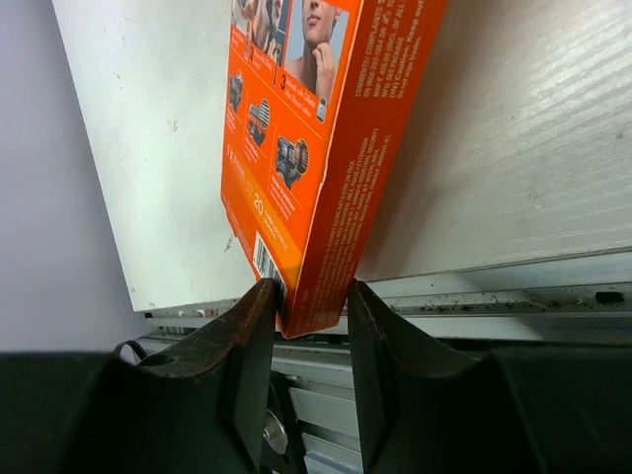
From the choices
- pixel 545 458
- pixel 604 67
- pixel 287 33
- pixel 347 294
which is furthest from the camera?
pixel 347 294

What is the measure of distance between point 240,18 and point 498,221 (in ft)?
0.414

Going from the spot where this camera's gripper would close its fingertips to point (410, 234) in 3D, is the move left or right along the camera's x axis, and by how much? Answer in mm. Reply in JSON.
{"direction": "right", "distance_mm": 40}

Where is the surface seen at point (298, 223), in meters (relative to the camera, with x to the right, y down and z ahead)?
(-0.005, -0.004, 0.124)

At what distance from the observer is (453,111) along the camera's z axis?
12.7 cm

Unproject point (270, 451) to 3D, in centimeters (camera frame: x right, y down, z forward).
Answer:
(-3.0, 14.5, 26.0)

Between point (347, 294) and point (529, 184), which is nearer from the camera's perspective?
point (529, 184)

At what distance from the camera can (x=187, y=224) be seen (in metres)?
0.318

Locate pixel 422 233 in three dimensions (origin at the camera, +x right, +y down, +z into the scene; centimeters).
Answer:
(4.1, -0.1, 14.7)

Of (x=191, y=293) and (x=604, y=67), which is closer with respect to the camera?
(x=604, y=67)

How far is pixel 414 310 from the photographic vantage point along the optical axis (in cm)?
16.6

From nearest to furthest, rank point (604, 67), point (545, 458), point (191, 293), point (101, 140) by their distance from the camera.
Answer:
1. point (545, 458)
2. point (604, 67)
3. point (191, 293)
4. point (101, 140)

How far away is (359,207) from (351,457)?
6.28 inches

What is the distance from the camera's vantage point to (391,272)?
162 mm

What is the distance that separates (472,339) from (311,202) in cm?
8.3

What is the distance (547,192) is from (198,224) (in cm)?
24.6

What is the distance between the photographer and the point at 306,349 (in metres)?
0.236

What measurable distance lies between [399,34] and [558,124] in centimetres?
5.2

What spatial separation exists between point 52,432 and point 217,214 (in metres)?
0.245

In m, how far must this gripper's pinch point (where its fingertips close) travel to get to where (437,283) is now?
0.051

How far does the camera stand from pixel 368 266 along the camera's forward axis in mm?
171

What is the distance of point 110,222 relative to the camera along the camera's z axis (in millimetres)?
525

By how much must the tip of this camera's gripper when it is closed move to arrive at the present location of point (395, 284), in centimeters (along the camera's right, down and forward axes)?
(3.8, 0.2, 1.7)

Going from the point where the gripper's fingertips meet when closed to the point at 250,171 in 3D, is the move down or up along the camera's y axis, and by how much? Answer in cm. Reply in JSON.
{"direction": "up", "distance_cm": 4.6}

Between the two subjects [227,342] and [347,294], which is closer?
[227,342]

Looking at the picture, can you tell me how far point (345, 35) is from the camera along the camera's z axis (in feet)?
0.292

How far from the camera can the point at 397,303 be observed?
0.559 ft
